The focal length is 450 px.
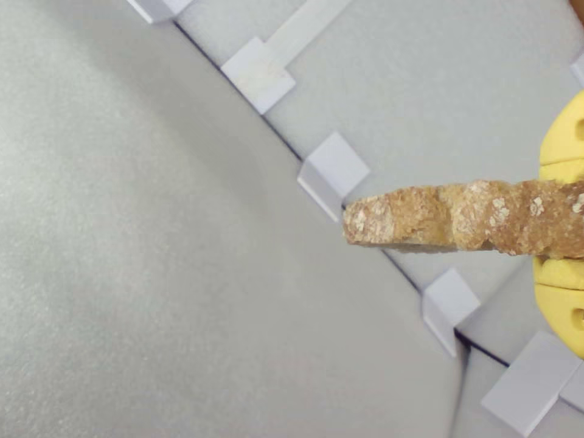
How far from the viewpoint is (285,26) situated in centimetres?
48.6

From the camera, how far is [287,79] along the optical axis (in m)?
0.496

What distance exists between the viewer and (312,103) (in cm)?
50.7

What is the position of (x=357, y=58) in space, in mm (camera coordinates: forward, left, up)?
(505, -72, 176)

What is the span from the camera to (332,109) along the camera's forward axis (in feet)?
1.679

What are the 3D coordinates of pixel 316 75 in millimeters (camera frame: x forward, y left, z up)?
(501, -26, 158)

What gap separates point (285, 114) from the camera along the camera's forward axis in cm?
50.4

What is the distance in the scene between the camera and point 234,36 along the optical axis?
0.480 meters

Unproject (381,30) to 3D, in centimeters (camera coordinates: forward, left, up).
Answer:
(50.4, -9.7, 20.6)

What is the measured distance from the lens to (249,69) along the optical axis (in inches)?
19.19

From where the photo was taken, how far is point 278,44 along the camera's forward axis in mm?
489

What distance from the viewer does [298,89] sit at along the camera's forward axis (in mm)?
502
